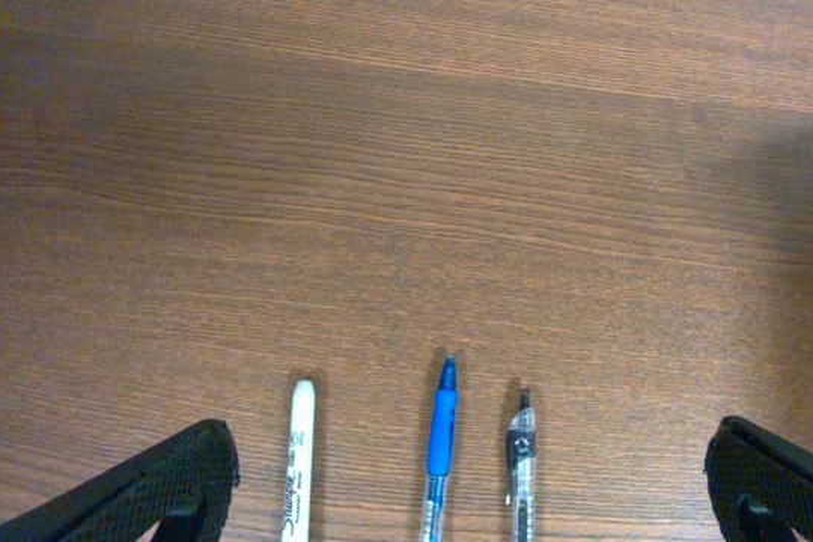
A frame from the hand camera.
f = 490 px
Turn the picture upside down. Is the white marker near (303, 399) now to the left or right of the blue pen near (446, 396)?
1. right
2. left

1

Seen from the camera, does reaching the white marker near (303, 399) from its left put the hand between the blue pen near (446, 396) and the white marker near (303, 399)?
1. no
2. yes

1

